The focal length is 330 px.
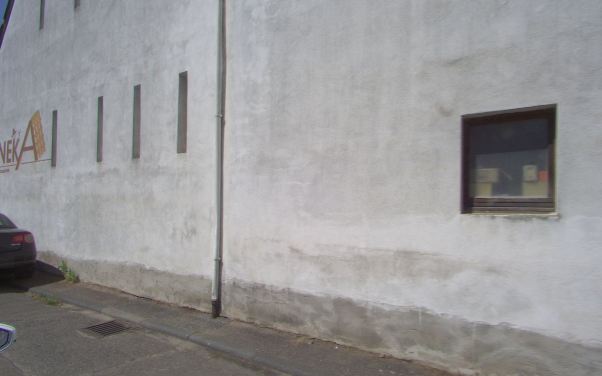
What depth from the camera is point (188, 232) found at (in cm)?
512

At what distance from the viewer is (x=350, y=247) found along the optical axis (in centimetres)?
364

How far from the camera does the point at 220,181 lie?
4.72m

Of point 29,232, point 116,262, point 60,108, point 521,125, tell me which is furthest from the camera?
point 60,108

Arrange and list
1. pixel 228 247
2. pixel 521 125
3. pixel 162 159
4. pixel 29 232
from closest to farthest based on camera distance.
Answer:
pixel 521 125
pixel 228 247
pixel 162 159
pixel 29 232

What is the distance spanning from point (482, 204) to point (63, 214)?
809 cm

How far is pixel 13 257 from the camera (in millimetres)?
6044

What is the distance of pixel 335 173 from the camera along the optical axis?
3782mm

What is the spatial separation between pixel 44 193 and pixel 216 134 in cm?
576

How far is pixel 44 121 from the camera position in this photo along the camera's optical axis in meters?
8.08

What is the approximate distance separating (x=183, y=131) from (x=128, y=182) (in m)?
1.55

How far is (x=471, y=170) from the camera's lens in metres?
3.16

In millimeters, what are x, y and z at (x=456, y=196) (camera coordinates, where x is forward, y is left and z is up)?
(3068, -1453, -75)

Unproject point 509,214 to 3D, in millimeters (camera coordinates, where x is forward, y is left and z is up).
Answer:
(2947, -1893, -227)

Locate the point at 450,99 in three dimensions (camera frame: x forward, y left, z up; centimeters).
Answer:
(317, -144, 82)

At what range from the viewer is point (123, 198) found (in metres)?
6.11

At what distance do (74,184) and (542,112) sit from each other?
8.09 meters

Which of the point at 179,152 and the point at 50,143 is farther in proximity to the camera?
the point at 50,143

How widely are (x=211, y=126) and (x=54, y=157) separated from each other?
5.17 metres

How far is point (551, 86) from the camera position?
2.73m

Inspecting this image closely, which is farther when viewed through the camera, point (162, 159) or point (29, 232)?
point (29, 232)

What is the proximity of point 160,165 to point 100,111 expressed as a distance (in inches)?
90.5

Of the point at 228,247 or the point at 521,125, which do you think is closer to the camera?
the point at 521,125
